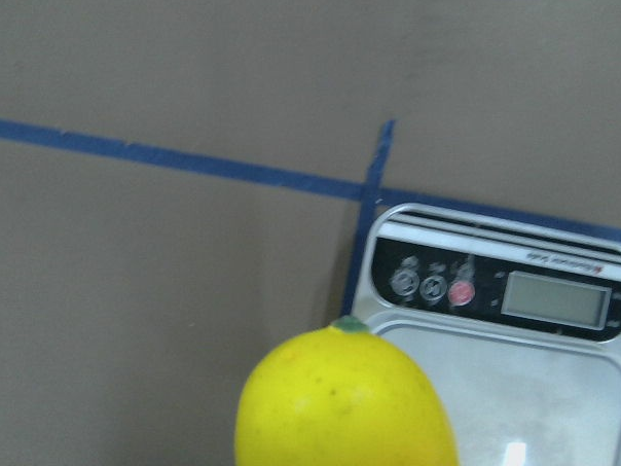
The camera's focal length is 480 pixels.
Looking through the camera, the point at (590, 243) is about 25.9 centimetres away.
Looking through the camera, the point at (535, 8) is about 26.4 centimetres away.
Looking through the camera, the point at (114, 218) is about 26.0 centimetres away.
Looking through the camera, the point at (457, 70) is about 26.2 centimetres away.
